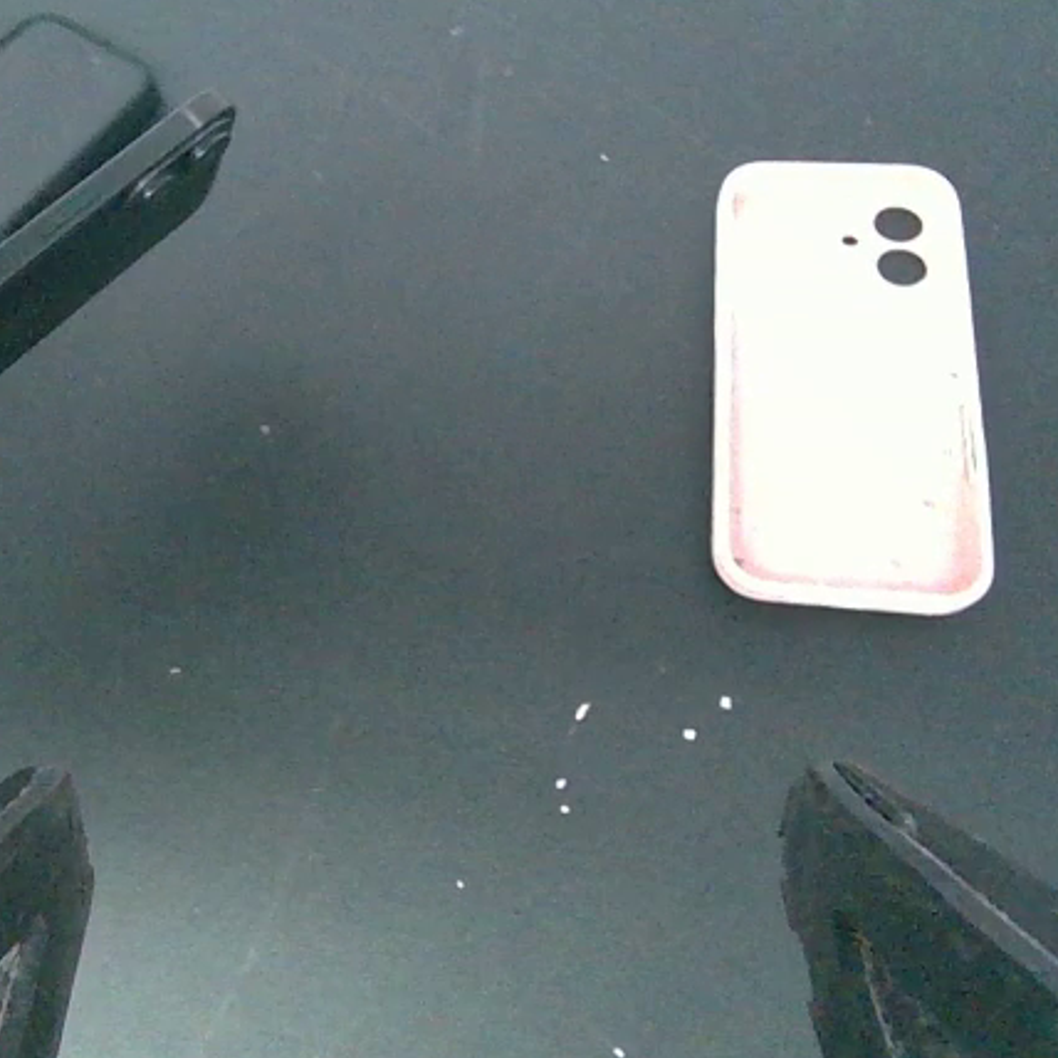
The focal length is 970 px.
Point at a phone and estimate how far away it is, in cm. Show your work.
Location: (849, 409)
Endpoints: (715, 388), (977, 388)
Size in the image = 977 - 715 = 262 px
Real size ~ 7.9 cm
Depth = focal length * real size / size in the image = 970 * 7.9 / 262 = 29.2 cm
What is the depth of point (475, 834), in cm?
26.9
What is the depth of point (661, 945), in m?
0.25
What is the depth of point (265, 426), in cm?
32.5
